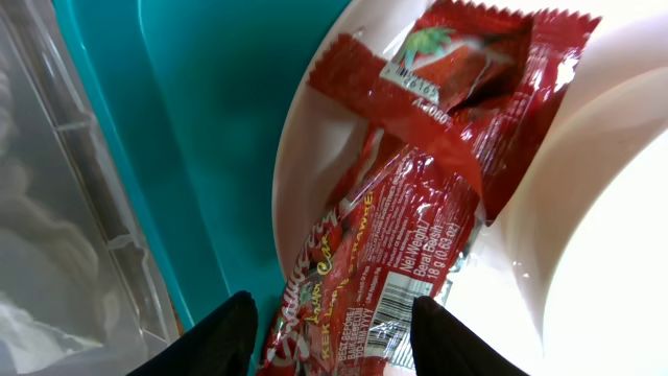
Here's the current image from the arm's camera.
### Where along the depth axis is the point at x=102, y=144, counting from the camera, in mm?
116 millimeters.

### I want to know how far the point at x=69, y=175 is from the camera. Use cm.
11.6 centimeters.

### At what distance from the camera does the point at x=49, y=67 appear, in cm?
10.4 centimeters.

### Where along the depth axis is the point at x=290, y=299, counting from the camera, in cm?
9.0 centimeters.

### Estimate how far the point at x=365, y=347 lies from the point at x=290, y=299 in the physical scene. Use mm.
52 millimeters.

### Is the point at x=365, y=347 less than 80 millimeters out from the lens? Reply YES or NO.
NO.

